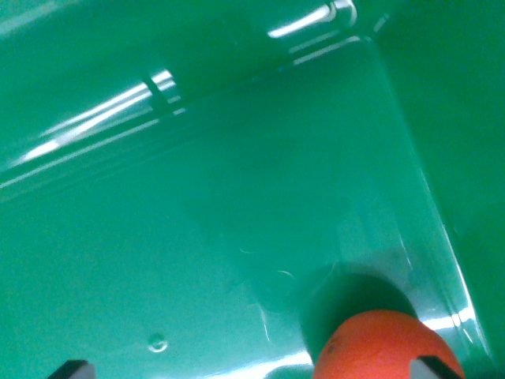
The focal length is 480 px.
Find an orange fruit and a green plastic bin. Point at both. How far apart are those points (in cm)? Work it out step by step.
Orange fruit: pixel (375, 343), depth ≈ 22.5 cm
Green plastic bin: pixel (233, 177), depth ≈ 26.4 cm
Difference in the image plane ≈ 10.4 cm
Depth difference = 26.4 - 22.5 = 3.9 cm
Distance = sqrt(difference in the image plane^2 + depth difference^2) = sqrt(10.4^2 + 3.9^2) = 11.1 cm
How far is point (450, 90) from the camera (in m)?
0.211
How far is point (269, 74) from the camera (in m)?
0.258
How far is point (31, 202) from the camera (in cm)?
26.6
